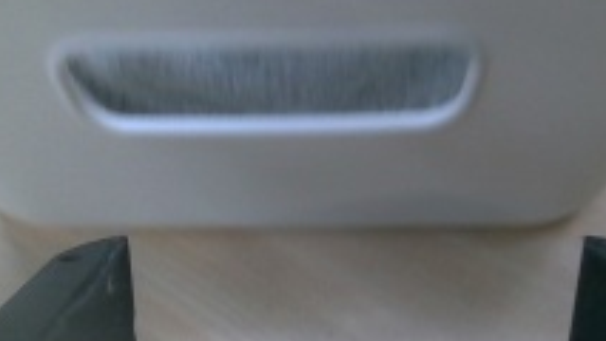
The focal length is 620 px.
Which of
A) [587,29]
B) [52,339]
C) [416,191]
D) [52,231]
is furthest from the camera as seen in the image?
[52,231]

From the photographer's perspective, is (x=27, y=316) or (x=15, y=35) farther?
(x=15, y=35)

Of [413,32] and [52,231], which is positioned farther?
[52,231]

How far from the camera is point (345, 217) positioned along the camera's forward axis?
159mm

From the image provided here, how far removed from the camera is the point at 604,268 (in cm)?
8.9

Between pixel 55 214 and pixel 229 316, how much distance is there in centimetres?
5.4

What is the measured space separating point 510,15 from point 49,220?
0.125 meters

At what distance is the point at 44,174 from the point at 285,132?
0.059 metres

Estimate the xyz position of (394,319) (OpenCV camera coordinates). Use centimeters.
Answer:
(2.3, 3.8, 15.3)

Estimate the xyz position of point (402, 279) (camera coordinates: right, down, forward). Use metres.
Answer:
(0.026, 0.029, 0.160)

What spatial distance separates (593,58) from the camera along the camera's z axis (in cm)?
10.6

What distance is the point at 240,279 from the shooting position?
161 mm

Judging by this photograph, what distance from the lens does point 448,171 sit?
138mm

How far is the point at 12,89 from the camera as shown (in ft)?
0.374

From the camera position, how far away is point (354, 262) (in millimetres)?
163

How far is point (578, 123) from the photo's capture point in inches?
4.83

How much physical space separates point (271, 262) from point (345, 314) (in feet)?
0.080

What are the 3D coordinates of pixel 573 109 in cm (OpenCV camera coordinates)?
(5.1, -1.1, 11.8)

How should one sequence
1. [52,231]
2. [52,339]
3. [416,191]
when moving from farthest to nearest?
[52,231]
[416,191]
[52,339]

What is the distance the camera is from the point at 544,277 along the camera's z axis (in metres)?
0.159

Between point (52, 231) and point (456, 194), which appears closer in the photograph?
point (456, 194)

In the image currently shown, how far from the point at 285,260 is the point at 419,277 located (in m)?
0.036
